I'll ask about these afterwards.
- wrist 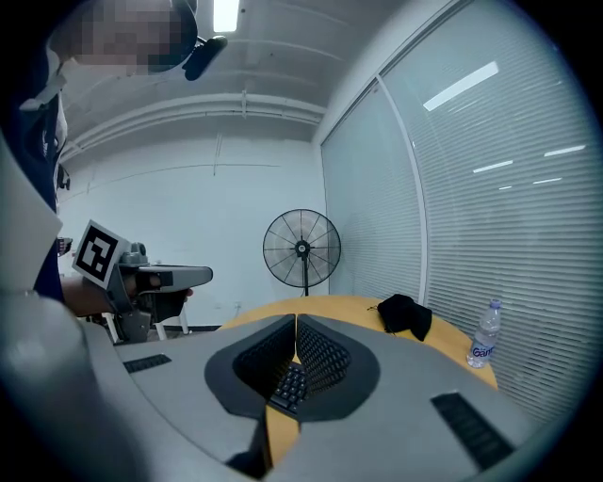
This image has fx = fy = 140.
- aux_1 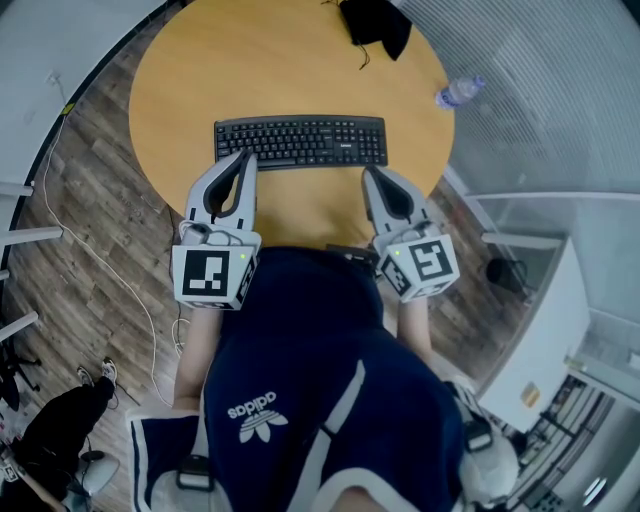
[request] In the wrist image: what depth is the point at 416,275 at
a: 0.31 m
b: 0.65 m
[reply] b
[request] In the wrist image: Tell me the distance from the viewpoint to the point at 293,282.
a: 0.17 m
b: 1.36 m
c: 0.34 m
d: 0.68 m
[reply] b
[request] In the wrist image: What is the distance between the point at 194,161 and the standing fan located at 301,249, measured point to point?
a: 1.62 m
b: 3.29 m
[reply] a
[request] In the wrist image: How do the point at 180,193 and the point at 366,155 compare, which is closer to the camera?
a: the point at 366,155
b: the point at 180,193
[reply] a
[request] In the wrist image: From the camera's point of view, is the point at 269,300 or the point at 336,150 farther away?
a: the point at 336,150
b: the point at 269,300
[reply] b
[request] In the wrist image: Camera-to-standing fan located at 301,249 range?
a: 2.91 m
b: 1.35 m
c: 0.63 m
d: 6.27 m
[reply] b
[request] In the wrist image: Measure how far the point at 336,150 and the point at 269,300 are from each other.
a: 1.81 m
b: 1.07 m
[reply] a
